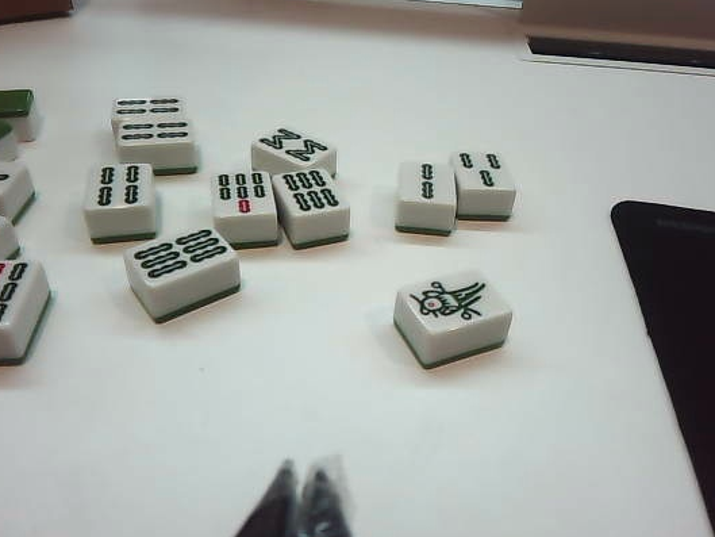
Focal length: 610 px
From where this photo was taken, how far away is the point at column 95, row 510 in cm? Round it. The distance from the camera to the point at column 95, row 510 is 21 centimeters.
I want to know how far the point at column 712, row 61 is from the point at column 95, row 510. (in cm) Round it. Between the point at column 712, row 61 and the point at column 95, row 510, the distance is 64 centimeters.
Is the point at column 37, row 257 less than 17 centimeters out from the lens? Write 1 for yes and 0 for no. 0
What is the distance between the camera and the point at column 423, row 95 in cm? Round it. The range from the camera to the point at column 423, row 95 is 49 centimeters.
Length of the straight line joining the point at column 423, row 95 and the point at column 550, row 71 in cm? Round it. The distance from the point at column 423, row 95 to the point at column 550, row 71 is 14 centimeters.
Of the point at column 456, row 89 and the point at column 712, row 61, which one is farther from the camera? Measured from the camera, the farther of the point at column 712, row 61 and the point at column 456, row 89 is the point at column 712, row 61.
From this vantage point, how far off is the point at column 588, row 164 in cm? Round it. The point at column 588, row 164 sits 42 centimeters from the camera.
